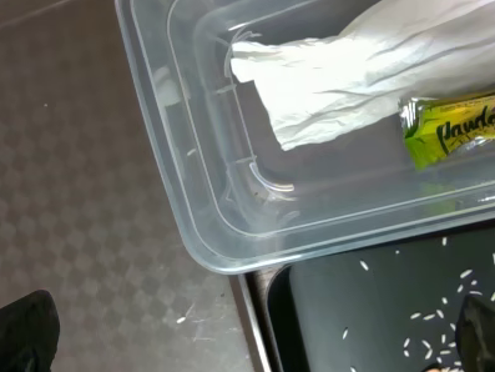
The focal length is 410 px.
Q1. What is the current distance between the fingertips and the black tray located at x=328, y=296? (Unit: cm) Round it. Return JSON.
A1. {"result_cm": 18}

